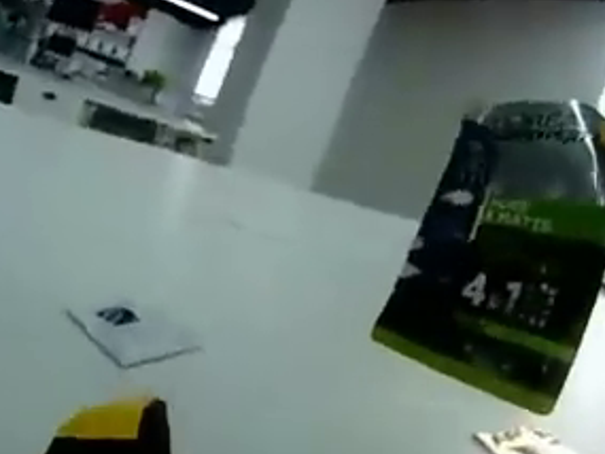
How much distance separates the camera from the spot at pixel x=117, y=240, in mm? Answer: around 375 millimeters
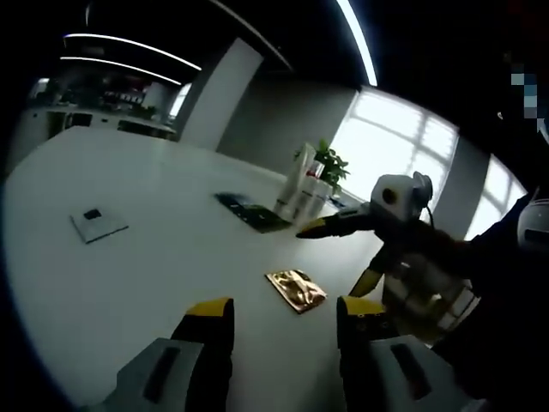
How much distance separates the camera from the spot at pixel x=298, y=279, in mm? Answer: around 223 millimeters
